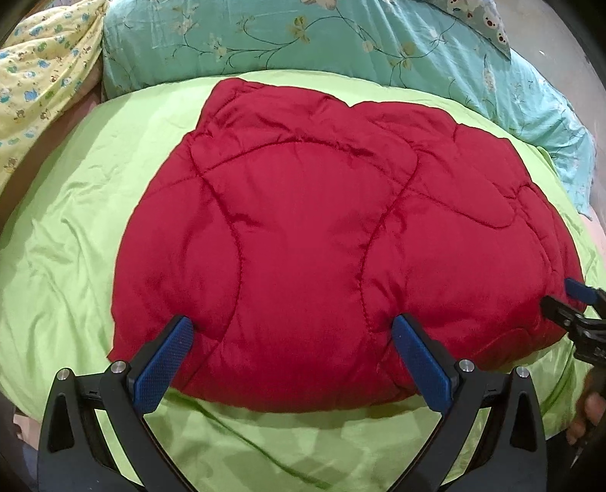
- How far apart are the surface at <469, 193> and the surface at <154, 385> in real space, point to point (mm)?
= 218
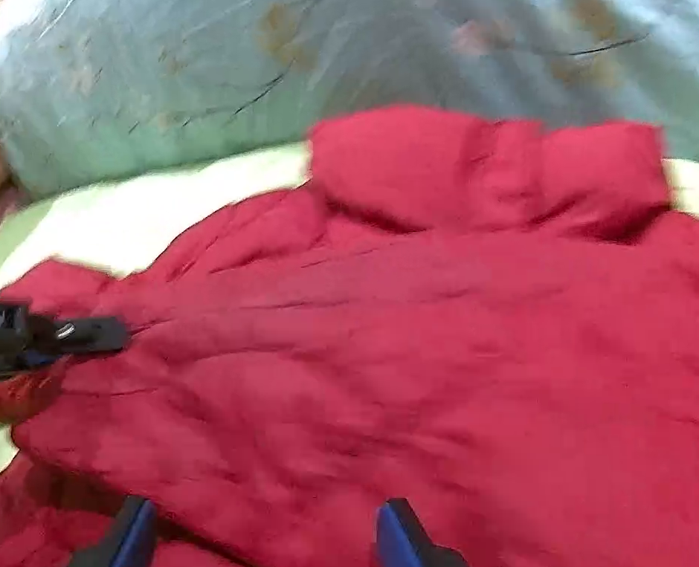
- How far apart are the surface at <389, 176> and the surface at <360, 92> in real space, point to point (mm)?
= 137
